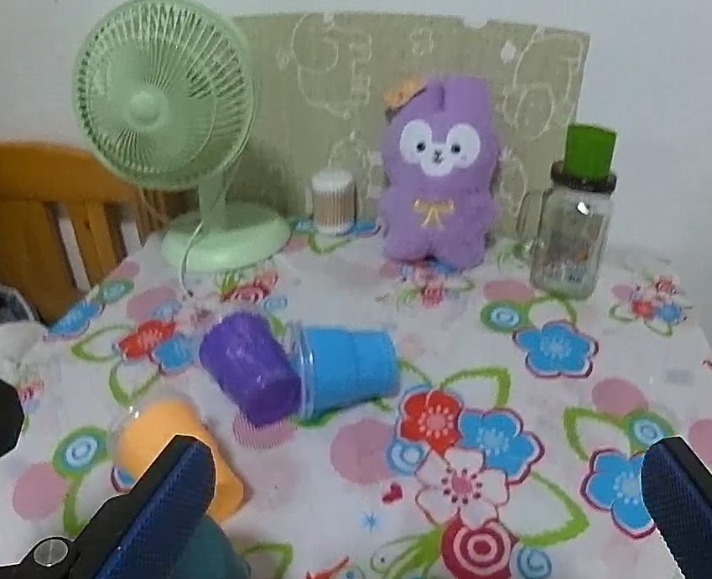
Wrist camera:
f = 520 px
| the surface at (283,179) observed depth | 71.4 cm. |
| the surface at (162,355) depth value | 47.6 cm. |
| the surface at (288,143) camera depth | 68.5 cm. |
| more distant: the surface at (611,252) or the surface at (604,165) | The surface at (611,252). |
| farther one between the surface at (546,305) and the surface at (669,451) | The surface at (546,305). |
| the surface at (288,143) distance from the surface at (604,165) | 41.2 cm. |
